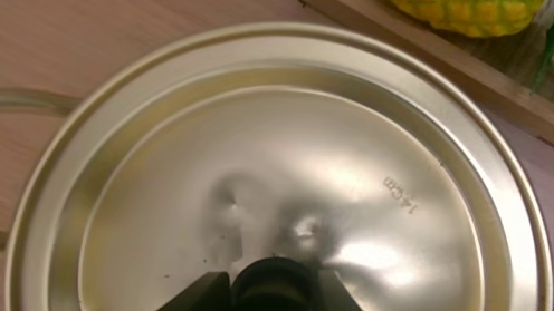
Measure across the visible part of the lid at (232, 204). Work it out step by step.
Physical size ≈ 16.1 cm
Opposite edges: (26, 187), (544, 232)
Size in pixels = √((544 - 26)² + (232 - 187)²) = 520 px
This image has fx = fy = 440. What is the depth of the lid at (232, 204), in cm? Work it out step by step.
Distance = focal length · physical size / size in pixels = 440 · 16.1 / 520 = 13.6 cm
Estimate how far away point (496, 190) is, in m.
0.135
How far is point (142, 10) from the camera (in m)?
0.200
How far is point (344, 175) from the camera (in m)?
0.142
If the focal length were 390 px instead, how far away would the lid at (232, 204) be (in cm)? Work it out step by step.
Distance = focal length · physical size / size in pixels = 390 · 16.1 / 520 = 12.1 cm
